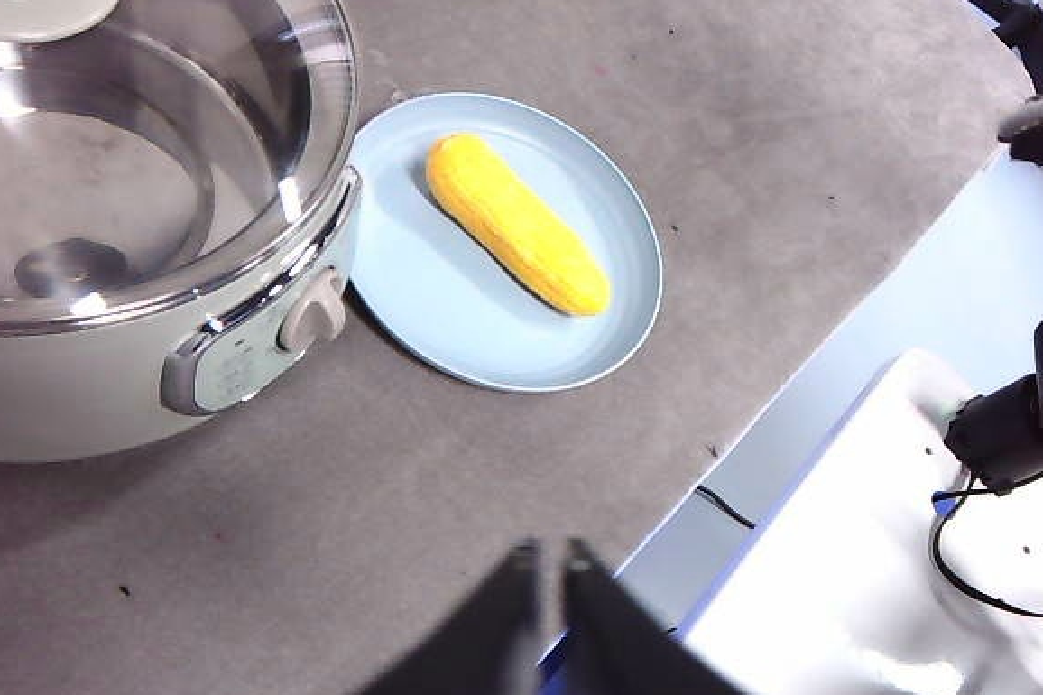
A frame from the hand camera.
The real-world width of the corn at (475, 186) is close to 0.044 m.
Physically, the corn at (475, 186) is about 0.136 m in length.
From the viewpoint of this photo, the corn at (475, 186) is 0.470 m away.
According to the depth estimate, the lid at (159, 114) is 0.400 m from the camera.
